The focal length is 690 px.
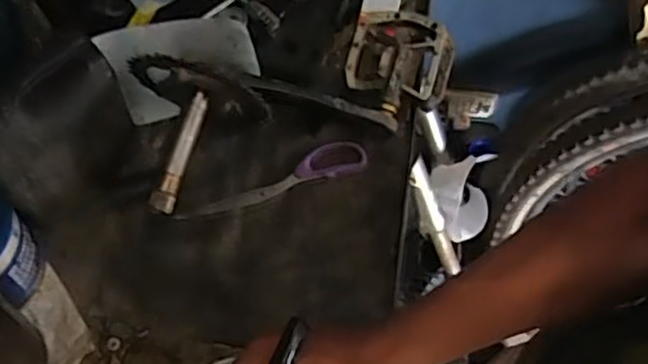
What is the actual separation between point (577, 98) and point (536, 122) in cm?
7.8

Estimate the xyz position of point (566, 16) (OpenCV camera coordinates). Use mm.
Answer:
(397, -272, 1121)

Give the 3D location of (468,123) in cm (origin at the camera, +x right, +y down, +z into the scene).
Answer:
(28.9, -11.7, 137.5)

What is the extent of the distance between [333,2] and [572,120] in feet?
1.784

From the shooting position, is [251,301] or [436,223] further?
[436,223]

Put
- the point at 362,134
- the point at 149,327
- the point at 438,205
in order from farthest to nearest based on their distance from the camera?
the point at 438,205 → the point at 362,134 → the point at 149,327

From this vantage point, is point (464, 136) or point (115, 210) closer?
point (115, 210)

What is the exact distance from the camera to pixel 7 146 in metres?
0.524

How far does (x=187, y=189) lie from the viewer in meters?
0.672

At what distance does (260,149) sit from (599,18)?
705 millimetres

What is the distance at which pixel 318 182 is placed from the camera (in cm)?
66.5

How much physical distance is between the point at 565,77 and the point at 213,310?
0.887 metres

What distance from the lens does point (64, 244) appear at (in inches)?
25.90

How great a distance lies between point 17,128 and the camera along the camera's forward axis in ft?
1.723

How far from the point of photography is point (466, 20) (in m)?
1.152

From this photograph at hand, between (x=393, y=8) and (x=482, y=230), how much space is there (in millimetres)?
600

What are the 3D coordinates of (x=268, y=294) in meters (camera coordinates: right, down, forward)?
(-0.050, 0.100, 0.610)

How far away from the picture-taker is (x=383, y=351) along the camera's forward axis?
0.416 m

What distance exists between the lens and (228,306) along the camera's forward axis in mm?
609

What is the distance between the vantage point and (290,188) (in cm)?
66.3

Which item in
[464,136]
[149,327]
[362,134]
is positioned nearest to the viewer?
[149,327]

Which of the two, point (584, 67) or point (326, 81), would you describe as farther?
point (584, 67)

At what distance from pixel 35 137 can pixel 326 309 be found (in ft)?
0.924
